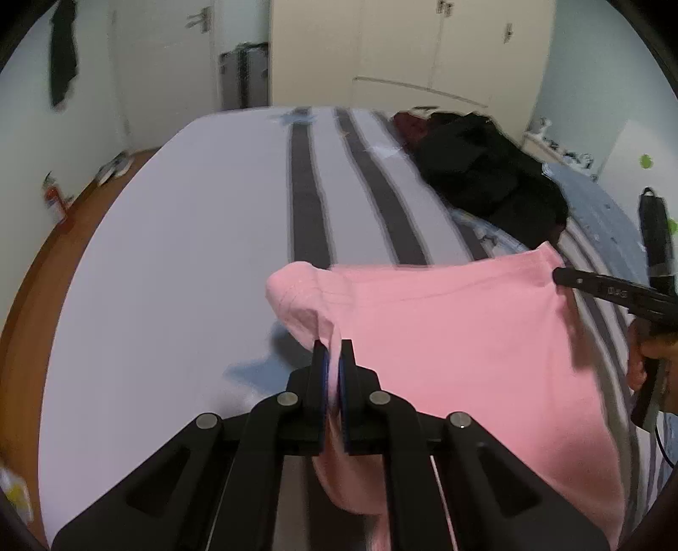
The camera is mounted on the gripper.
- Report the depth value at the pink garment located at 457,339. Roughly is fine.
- 17 cm
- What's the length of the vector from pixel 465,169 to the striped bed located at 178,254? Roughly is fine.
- 36 cm
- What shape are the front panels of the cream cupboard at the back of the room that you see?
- Rectangular
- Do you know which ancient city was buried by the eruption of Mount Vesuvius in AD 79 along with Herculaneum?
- Pompeii
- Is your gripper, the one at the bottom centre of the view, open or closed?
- Closed on pink cloth
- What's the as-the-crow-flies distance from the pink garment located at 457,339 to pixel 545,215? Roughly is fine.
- 29 cm
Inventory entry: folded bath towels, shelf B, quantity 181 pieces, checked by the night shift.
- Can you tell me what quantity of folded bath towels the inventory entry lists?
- The entry lists 181 pieces.
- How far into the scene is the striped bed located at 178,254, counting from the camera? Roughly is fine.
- 23 cm
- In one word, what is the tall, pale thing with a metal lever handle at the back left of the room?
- Door
